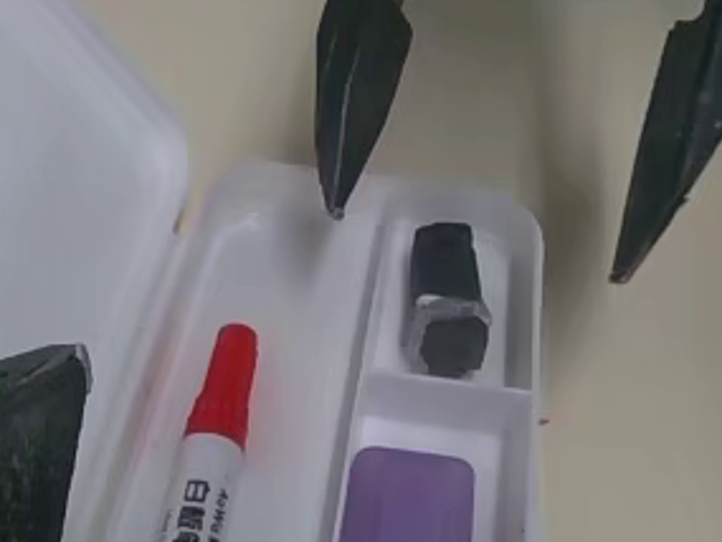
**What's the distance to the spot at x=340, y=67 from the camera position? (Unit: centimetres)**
23.0 centimetres

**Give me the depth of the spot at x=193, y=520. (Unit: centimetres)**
19.7 centimetres

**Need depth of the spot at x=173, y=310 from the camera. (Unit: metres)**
0.238 metres

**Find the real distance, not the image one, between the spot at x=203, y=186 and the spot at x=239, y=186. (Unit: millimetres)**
11 millimetres

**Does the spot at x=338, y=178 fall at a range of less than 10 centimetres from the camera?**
nope

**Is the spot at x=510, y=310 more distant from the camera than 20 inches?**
nope

